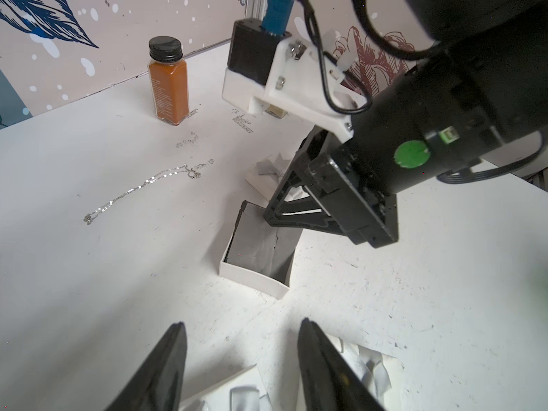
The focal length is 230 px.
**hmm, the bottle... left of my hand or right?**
Left.

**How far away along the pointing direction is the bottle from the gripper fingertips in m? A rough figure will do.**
Approximately 0.29 metres.

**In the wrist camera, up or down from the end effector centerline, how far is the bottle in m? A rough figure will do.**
Up 0.10 metres.

